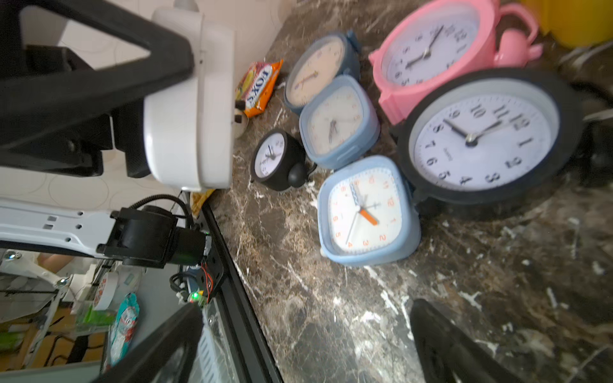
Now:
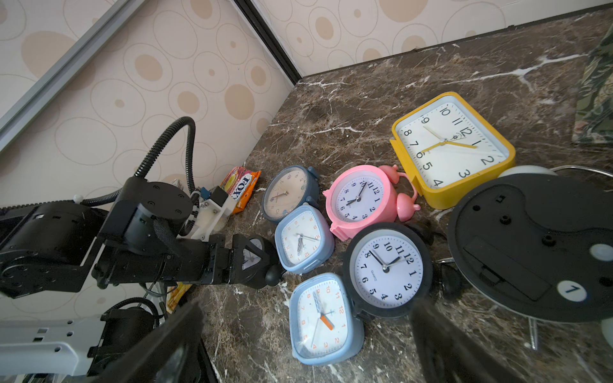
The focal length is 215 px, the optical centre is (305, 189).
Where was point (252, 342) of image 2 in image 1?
[274, 244]
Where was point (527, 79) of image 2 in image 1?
out of view
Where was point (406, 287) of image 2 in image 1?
[510, 164]
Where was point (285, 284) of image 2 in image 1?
[313, 184]
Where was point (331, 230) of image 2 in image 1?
[381, 102]
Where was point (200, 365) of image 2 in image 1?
[222, 262]
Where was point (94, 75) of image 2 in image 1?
out of view
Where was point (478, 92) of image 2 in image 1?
out of view
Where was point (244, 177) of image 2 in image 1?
[263, 71]
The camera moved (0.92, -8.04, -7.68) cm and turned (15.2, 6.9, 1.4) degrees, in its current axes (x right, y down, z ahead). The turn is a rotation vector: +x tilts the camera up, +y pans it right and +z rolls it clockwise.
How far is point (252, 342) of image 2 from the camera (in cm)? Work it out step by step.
Same point in image 1: (274, 244)
Lens distortion: small, but non-square pixels can throw off triangulation
Depth ≈ 35.2 cm
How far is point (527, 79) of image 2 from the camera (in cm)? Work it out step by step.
Same point in image 1: out of view, so can't triangulate
Depth ≈ 29.8 cm
